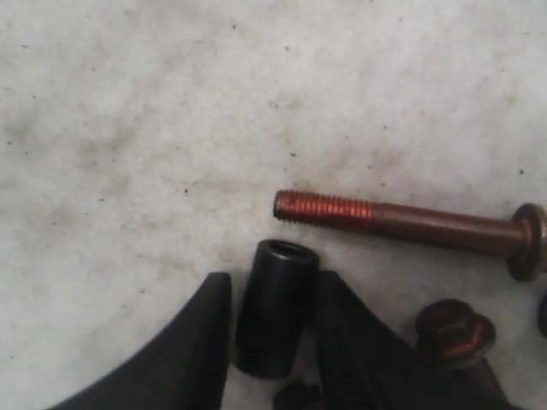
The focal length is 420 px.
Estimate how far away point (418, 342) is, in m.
0.116
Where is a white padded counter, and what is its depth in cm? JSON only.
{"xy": [128, 128], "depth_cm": 12.4}
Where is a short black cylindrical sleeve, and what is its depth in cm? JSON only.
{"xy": [276, 307], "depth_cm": 11.0}
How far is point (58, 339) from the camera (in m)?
0.130
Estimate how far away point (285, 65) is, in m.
0.118
